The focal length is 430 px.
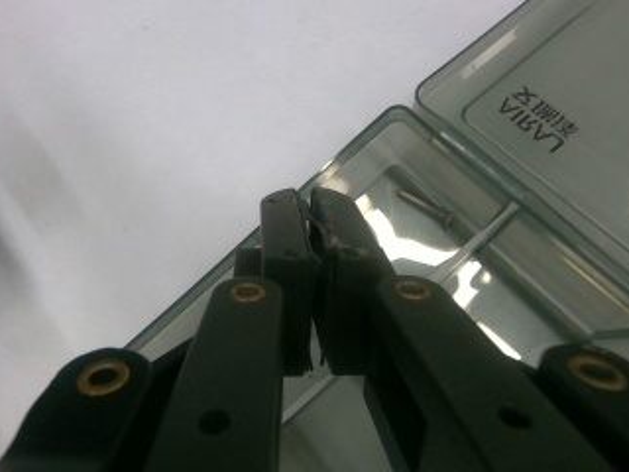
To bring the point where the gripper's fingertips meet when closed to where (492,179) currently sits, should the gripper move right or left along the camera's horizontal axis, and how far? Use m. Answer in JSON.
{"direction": "right", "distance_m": 0.056}

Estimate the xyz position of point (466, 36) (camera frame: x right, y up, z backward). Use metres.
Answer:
(0.065, 0.086, -0.191)

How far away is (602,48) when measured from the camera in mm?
170

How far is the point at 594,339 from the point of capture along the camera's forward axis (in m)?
0.15

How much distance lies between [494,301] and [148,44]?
0.675 feet

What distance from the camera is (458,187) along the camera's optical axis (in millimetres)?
174

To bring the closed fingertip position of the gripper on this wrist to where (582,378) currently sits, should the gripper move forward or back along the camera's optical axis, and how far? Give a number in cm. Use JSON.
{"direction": "back", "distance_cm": 5.2}

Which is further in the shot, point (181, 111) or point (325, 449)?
point (181, 111)

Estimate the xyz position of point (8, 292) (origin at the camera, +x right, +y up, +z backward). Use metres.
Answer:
(-0.149, -0.027, -0.194)

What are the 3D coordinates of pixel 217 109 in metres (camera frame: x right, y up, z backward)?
(-0.047, 0.061, -0.201)

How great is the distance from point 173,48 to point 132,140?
5.4 cm

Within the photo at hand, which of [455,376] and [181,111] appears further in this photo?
[181,111]

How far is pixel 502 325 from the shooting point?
0.526ft

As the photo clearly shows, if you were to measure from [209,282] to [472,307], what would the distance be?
0.316 ft

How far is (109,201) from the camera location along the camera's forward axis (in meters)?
0.20

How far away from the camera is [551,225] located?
134 millimetres

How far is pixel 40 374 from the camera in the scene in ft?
0.59

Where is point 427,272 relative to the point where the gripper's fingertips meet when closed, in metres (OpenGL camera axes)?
(0.045, -0.007, -0.056)

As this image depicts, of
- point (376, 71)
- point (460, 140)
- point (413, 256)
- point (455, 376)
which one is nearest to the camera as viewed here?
point (455, 376)

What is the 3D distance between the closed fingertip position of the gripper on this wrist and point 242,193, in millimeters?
85

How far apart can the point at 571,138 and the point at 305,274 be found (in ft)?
0.41

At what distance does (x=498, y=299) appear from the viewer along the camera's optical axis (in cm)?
16.2

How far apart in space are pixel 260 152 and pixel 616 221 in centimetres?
13.4

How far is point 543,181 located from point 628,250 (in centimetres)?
3.3

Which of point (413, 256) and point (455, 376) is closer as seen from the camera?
point (455, 376)

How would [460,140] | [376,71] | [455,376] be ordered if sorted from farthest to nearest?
[376,71]
[460,140]
[455,376]

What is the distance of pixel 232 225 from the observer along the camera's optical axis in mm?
185
